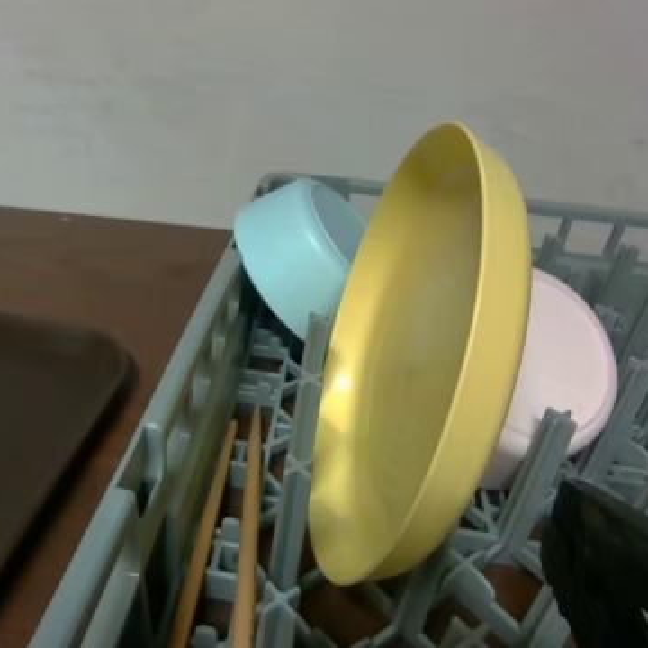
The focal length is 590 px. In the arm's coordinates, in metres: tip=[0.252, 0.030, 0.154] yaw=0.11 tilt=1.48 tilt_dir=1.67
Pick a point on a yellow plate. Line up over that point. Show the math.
Yellow plate: pixel (423, 359)
Spot straight below the gripper: below the picture
Gap right in the picture ≈ 0.080 m
Gap up in the picture ≈ 0.154 m
Picture right, in the arm's axes = (cos(yaw), sin(yaw)) = (cos(0.11), sin(0.11)) = (0.994, 0.110)
Picture up, in the arm's axes = (-sin(yaw), cos(yaw)) = (-0.110, 0.994)
Move = gap right × picture right + gap up × picture up = 0.080 × (0.994, 0.110) + 0.154 × (-0.110, 0.994) = (0.063, 0.162) m
New position = tip + move = (0.252, 0.030) + (0.063, 0.162) = (0.315, 0.192) m
Length of the move = √(0.063² + 0.162²) = 0.174 m
Lined up to begin with (within 0.02 m)? 0.174 ≥ 0.02, so no
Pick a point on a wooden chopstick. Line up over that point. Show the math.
Wooden chopstick: pixel (191, 585)
Spot straight below the gripper: below the picture
Gap right in the picture ≈ -0.020 m
Gap up in the picture ≈ 0.096 m
Picture right, in the arm's axes = (cos(yaw), sin(yaw)) = (cos(0.11), sin(0.11)) = (0.994, 0.110)
Picture up, in the arm's axes = (-sin(yaw), cos(yaw)) = (-0.110, 0.994)
Move = gap right × picture right + gap up × picture up = -0.020 × (0.994, 0.110) + 0.096 × (-0.110, 0.994) = (-0.030, 0.093) m
New position = tip + move = (0.252, 0.030) + (-0.030, 0.093) = (0.222, 0.123) m
Length of the move = √((-0.030)² + 0.093²) = 0.098 m
Lined up to begin with (within 0.02 m)? 0.098 ≥ 0.02, so no
